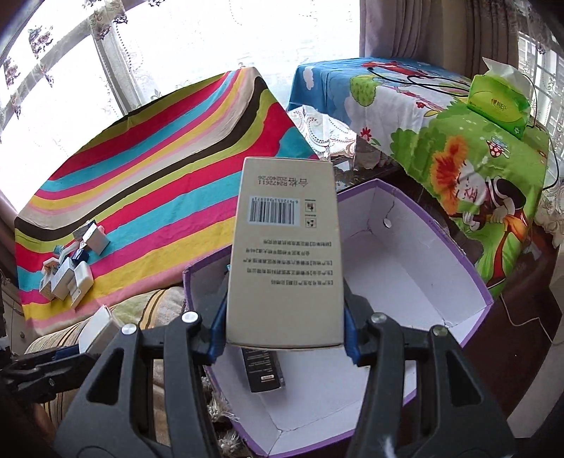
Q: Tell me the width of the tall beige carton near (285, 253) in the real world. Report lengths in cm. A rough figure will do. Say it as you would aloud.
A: five centimetres
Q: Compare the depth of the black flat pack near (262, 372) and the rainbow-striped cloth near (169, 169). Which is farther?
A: the rainbow-striped cloth
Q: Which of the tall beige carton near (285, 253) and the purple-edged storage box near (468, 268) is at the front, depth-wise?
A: the tall beige carton
